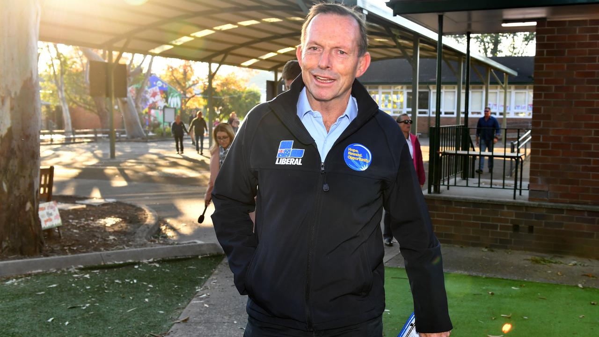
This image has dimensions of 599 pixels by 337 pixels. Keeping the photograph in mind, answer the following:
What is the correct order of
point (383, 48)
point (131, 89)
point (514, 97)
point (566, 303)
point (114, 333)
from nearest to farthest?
1. point (114, 333)
2. point (566, 303)
3. point (383, 48)
4. point (514, 97)
5. point (131, 89)

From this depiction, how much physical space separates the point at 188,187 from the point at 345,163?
13.0 metres

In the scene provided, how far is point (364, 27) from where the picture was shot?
2434 millimetres

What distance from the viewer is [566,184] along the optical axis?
7918mm

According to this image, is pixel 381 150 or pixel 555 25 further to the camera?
pixel 555 25

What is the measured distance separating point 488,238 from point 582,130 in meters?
1.87

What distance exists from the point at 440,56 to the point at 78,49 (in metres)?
43.7

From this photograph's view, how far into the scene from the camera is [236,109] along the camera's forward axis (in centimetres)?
6312

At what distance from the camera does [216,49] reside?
68.6ft

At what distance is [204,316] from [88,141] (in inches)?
1485

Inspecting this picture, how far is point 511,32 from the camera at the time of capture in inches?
436

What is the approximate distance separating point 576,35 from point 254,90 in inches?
2585

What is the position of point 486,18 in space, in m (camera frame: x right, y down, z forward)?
(2.76, -2.21, 8.88)

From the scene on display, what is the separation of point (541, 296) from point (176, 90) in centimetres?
6693

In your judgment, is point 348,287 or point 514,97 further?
point 514,97

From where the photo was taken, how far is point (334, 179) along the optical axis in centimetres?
222

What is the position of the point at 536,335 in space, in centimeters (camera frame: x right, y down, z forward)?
(199, 141, 507)

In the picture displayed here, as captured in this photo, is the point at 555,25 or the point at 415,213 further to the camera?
the point at 555,25

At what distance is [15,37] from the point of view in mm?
6891

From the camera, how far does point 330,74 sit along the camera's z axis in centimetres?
236

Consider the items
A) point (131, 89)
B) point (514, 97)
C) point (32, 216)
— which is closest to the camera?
point (32, 216)

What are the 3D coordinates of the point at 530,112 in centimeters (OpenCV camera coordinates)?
(1768, -427, 4612)

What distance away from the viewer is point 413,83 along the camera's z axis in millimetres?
16688
